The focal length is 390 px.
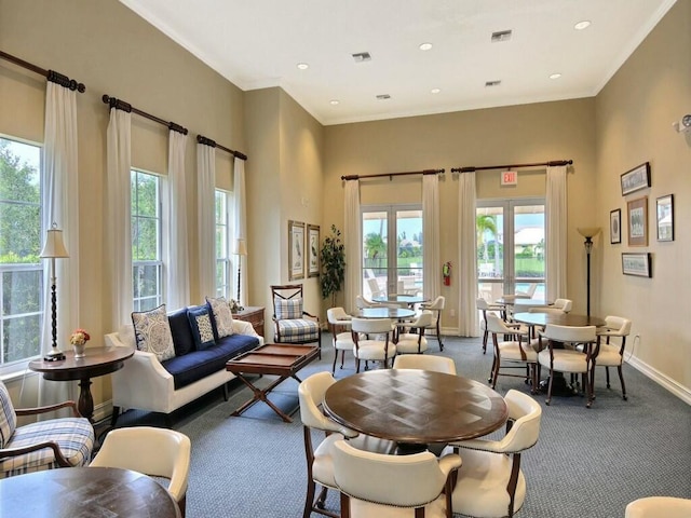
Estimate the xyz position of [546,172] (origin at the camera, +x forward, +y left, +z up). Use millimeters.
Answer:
(7125, -3671, 1584)

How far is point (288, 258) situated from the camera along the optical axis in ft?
22.0

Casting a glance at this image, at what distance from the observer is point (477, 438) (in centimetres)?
186

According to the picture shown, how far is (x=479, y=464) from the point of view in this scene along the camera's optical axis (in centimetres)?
206

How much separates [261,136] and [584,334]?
17.6ft

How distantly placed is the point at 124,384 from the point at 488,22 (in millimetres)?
5742

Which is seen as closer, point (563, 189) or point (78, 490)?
point (78, 490)

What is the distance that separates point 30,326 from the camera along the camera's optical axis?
3.34 meters

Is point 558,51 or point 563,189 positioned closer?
point 558,51

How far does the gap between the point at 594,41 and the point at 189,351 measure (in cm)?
653

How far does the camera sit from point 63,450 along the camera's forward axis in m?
2.30

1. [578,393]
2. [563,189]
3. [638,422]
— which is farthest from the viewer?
[563,189]

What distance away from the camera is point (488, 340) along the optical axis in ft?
23.3

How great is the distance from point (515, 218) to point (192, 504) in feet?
22.5

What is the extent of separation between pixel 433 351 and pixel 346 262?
2685 millimetres

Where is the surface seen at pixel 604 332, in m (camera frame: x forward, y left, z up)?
(4.18, -2.77, -0.79)

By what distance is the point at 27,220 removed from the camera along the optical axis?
3.35 meters

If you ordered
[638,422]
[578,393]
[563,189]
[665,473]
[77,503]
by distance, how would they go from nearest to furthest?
[77,503] → [665,473] → [638,422] → [578,393] → [563,189]

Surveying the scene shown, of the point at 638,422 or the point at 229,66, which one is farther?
the point at 229,66

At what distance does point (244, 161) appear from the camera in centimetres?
650

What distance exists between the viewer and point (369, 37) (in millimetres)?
5152

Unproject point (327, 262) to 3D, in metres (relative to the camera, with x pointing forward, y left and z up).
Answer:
(8.11, 0.37, -0.08)

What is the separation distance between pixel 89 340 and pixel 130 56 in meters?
3.05
